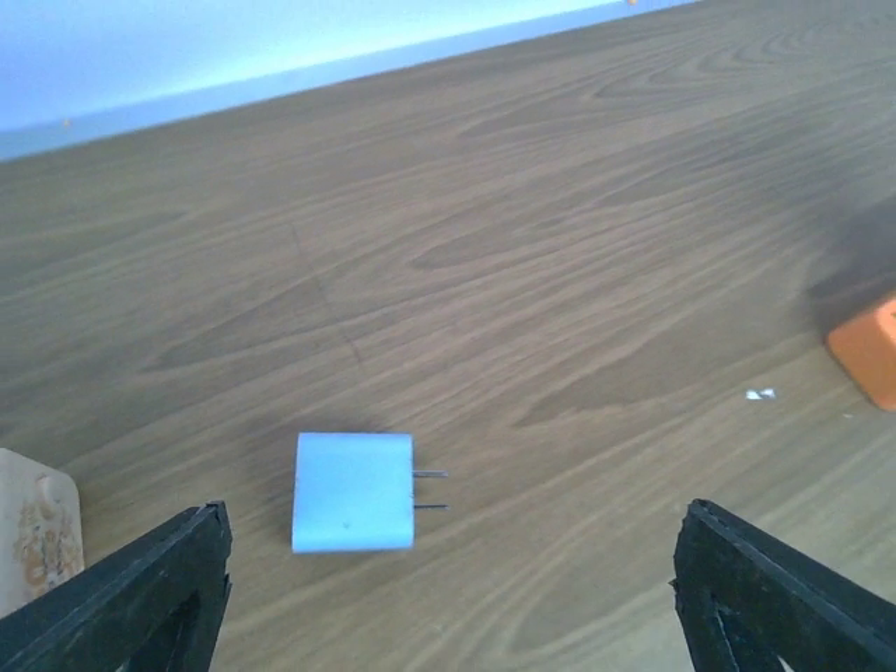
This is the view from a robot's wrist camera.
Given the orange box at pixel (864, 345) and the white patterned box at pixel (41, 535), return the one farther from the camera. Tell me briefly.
The orange box is further away.
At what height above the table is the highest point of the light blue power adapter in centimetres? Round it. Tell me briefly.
Its top is 3 centimeters up.
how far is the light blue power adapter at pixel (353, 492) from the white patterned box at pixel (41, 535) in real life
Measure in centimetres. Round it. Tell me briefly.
Estimated: 10 centimeters.
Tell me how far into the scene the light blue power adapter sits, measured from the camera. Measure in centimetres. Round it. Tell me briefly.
Close to 19 centimeters.
